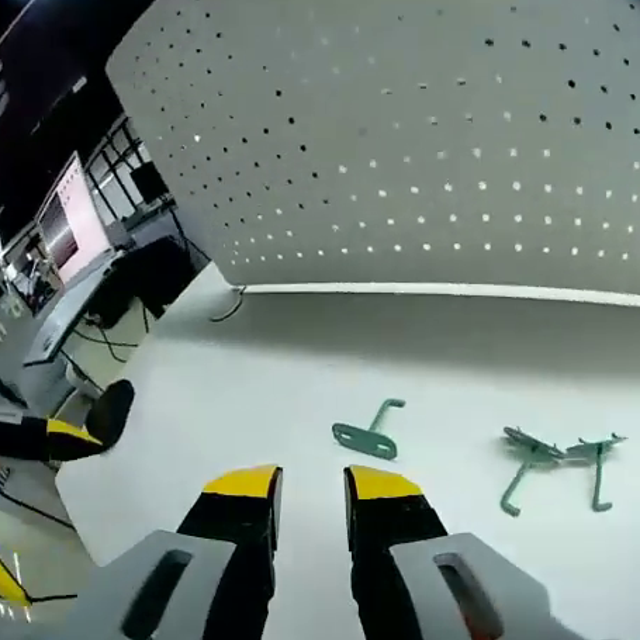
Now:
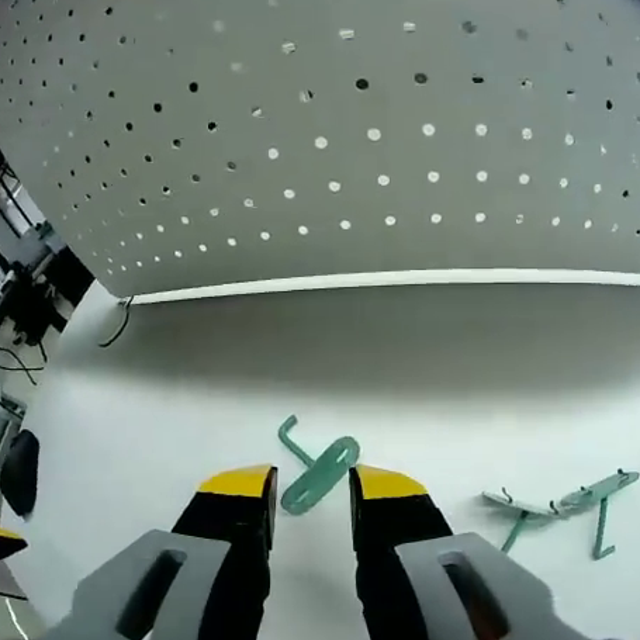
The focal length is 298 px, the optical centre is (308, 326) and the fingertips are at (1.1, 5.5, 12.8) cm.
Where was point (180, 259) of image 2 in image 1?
[298, 259]
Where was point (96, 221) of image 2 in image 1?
[232, 219]
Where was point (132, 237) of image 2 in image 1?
[263, 236]
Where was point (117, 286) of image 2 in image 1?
[234, 275]
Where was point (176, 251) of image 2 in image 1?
[298, 252]
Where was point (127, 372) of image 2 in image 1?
[230, 342]
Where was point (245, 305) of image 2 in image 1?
[341, 300]
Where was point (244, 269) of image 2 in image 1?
[346, 272]
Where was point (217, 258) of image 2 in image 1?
[327, 261]
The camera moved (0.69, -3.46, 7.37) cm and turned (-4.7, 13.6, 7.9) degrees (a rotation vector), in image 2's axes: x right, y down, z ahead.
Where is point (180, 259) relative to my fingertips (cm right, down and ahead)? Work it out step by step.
Match in image 1: (298, 259)
Lens distortion: too large to triangulate
Depth by eye: about 21.3 cm
Right of the camera: about -10.0 cm
Down from the camera: about -5.2 cm
From the fingertips = (right, down, depth) - fingertips = (-10.0, -5.2, 21.3) - (1.1, 5.5, 12.8) = (-11.1, -10.7, 8.5) cm
If I closed now, would that point be between the fingertips? no
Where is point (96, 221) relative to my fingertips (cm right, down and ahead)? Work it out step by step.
Match in image 1: (232, 219)
Lens distortion: too large to triangulate
Depth by eye: about 18.8 cm
Right of the camera: about -17.6 cm
Down from the camera: about -8.7 cm
From the fingertips = (right, down, depth) - fingertips = (-17.6, -8.7, 18.8) - (1.1, 5.5, 12.8) = (-18.7, -14.2, 6.0) cm
If I closed now, would that point be between the fingertips? no
